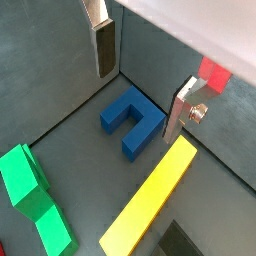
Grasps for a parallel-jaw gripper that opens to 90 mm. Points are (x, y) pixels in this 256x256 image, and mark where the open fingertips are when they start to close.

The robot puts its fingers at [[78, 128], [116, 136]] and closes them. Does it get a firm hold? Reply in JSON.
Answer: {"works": false, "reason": "slips"}

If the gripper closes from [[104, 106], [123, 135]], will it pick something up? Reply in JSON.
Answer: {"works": true}

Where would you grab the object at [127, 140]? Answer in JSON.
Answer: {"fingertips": [[108, 102], [133, 125]]}

